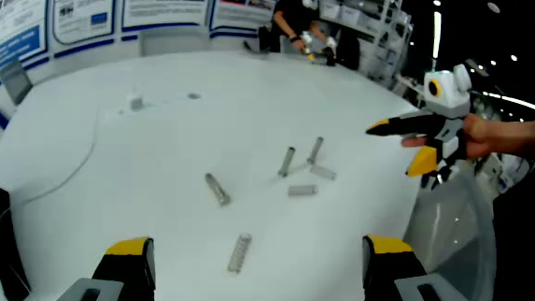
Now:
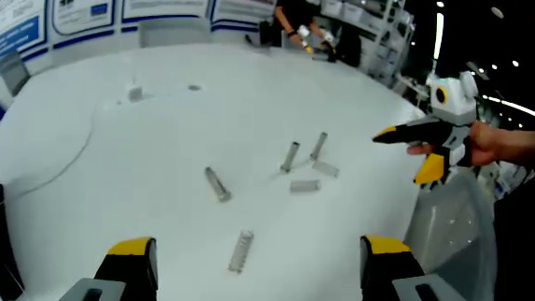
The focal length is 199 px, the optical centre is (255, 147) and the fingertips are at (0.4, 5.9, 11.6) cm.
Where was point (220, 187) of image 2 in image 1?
[220, 191]
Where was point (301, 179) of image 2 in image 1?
[298, 183]
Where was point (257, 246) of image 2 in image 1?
[255, 247]
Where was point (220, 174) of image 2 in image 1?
[219, 179]
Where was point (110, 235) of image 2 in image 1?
[111, 237]
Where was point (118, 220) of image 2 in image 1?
[119, 224]
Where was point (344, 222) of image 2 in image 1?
[342, 223]
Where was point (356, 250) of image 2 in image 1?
[357, 251]
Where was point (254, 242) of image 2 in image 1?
[252, 244]
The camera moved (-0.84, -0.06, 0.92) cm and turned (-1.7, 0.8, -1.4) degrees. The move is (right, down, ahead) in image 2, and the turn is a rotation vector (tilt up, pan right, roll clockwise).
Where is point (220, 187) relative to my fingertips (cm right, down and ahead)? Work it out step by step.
Match in image 1: (220, 191)
Lens distortion: small
Corrected for the turn = (220, 191) rotated by (1.7, -0.8, 1.4) degrees = (216, 184)
Shift in x = 216 - 220 = -4 px, too small to triangulate
Estimated depth ~ 27.1 cm
Right of the camera ~ -4.9 cm
Down from the camera ~ 5.6 cm
Offset = (right, down, depth) - fingertips = (-4.9, 5.6, 27.1) - (0.4, 5.9, 11.6) = (-5.3, -0.3, 15.5) cm
Between the fingers? no
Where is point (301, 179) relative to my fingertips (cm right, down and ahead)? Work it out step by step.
Match in image 1: (298, 183)
Lens distortion: small
Corrected for the turn = (298, 183) rotated by (1.7, -0.8, 1.4) degrees = (294, 178)
Shift in x = 294 - 301 = -7 px, too small to triangulate
Estimated depth ~ 32.8 cm
Right of the camera ~ 7.7 cm
Down from the camera ~ 5.4 cm
Offset = (right, down, depth) - fingertips = (7.7, 5.4, 32.8) - (0.4, 5.9, 11.6) = (7.3, -0.5, 21.2) cm
Between the fingers? no
